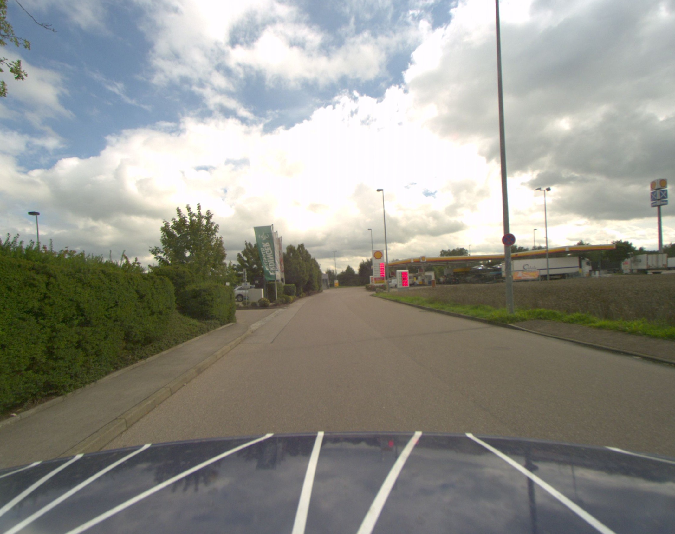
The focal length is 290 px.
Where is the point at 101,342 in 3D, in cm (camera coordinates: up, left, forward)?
(-115, 362, 413)

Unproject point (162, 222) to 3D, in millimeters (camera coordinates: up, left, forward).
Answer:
(3108, 12434, 19931)

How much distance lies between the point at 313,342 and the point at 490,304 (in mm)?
9124

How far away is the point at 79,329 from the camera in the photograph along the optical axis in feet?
12.6

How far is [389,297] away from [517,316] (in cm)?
1702

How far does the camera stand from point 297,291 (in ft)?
109

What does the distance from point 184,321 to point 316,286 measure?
31.0m

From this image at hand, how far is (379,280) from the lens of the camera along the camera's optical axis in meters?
51.2

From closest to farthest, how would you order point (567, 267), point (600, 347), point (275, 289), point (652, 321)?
1. point (600, 347)
2. point (652, 321)
3. point (275, 289)
4. point (567, 267)

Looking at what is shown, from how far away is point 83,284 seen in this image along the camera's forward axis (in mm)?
4068

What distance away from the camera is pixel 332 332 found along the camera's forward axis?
9.73 m

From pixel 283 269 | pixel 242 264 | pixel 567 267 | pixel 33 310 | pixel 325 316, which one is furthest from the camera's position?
pixel 567 267

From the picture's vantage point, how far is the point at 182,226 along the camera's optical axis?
19925 millimetres

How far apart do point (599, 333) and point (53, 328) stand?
10753 millimetres

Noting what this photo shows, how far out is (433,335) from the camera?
8787 mm

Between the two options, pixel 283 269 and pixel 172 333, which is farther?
pixel 283 269

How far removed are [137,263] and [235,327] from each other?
32.9 meters

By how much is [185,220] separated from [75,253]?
1179 cm

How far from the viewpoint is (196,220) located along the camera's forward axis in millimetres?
21712

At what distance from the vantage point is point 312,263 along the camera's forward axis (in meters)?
40.1

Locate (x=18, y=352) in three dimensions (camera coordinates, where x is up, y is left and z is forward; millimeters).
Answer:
(-930, 3507, 2906)

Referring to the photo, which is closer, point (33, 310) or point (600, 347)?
point (33, 310)

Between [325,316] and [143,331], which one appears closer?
[143,331]
